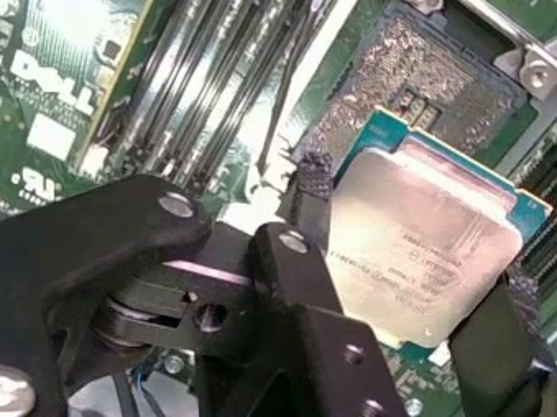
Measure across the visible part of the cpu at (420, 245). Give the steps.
Physical size ≈ 4.2 cm
Edge pixels: (333, 192), (488, 287)
Size in the image = √((488 − 333)² + (287 − 192)²) = 182 px
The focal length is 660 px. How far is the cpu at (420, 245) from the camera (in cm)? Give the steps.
Depth = focal length × physical size / size in the image = 660 × 4.2 / 182 = 15.2 cm
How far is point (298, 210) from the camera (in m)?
0.127
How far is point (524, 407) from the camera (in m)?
0.123
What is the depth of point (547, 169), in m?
0.212
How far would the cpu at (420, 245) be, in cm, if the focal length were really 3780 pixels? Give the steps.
Depth = focal length × physical size / size in the image = 3780 × 4.2 / 182 = 87.2 cm
